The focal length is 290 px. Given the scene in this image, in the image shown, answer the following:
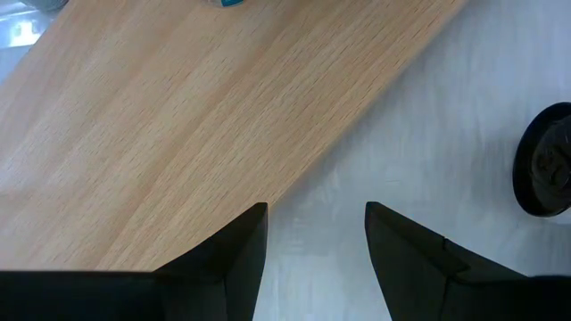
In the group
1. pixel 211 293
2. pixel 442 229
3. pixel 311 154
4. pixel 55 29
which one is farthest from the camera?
pixel 55 29

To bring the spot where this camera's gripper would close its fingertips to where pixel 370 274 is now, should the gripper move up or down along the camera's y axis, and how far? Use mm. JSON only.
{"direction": "down", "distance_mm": 45}

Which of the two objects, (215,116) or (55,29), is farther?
(55,29)

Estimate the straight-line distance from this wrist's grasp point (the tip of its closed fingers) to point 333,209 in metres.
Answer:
0.068

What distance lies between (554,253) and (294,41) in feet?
0.563

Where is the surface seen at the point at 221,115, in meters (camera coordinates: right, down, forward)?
(-0.034, -0.025, 0.148)

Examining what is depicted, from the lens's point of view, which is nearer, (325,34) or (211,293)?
(211,293)

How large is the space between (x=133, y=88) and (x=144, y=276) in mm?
157

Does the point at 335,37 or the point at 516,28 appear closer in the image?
the point at 335,37

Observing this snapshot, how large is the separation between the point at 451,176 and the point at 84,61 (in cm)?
22.9

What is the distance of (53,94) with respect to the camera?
0.177 meters

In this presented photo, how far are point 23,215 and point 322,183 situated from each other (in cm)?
18.0

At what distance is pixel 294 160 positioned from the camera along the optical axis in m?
0.135

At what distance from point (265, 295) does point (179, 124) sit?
114 millimetres

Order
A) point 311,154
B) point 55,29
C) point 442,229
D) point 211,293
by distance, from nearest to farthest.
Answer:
1. point 211,293
2. point 311,154
3. point 442,229
4. point 55,29

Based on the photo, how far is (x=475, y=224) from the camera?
0.157 m

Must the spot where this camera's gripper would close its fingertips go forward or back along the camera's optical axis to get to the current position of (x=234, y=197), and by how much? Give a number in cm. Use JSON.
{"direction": "forward", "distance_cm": 3.0}

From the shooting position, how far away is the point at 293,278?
6.91 inches

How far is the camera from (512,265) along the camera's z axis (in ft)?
0.496

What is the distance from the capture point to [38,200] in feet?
0.556

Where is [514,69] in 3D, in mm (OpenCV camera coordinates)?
(130, -54, 164)

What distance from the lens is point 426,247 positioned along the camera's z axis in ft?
0.227

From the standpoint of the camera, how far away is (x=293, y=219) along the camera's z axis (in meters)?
0.180

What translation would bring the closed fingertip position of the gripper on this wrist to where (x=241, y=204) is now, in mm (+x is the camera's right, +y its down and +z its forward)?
(-32, 0, 29)

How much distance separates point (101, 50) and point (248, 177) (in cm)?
12.5

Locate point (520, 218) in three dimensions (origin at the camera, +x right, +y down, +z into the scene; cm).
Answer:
(12.5, 3.0, 15.3)

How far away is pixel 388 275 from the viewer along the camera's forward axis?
8.5 cm
